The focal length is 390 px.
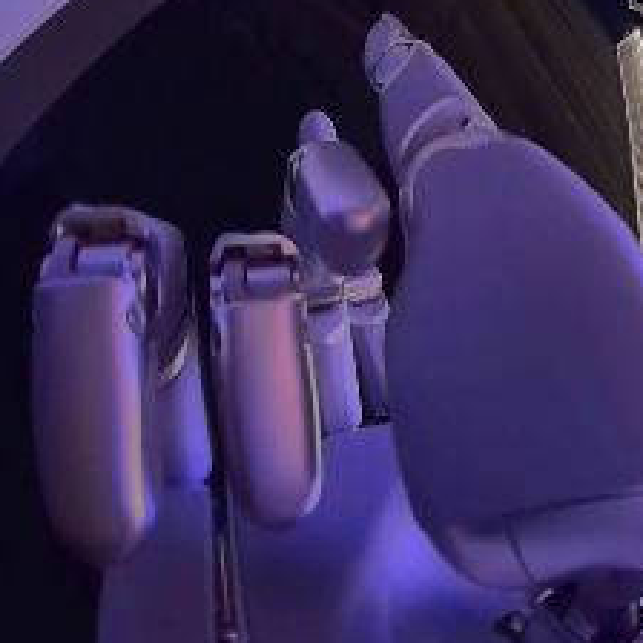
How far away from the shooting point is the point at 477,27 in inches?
42.35

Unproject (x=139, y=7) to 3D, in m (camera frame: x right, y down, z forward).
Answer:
(-0.187, -0.218, 0.300)

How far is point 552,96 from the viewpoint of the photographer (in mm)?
1228

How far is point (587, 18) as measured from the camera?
5.635ft

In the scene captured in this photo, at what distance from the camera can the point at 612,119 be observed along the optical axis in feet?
4.976

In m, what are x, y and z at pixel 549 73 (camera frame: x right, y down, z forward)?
(0.939, -0.810, 1.263)

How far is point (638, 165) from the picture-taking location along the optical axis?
1.437 m

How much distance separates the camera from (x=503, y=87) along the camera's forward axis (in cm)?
107.2

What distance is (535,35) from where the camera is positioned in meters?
1.275

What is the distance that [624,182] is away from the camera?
55.44 inches

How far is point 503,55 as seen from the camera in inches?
44.01
